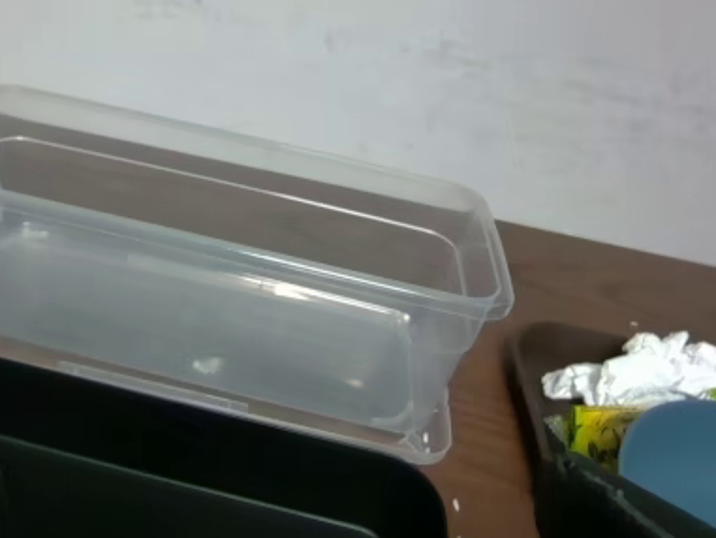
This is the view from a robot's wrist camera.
> Please report the distance between the lens and the surface at [305, 72].
56.4 cm
> please estimate depth for the surface at [538, 328]
46.2 cm
> need distance the surface at [305, 72] to the surface at [218, 392]
34.3 cm
> What distance is the surface at [218, 392] from the camera at?
33.0 cm
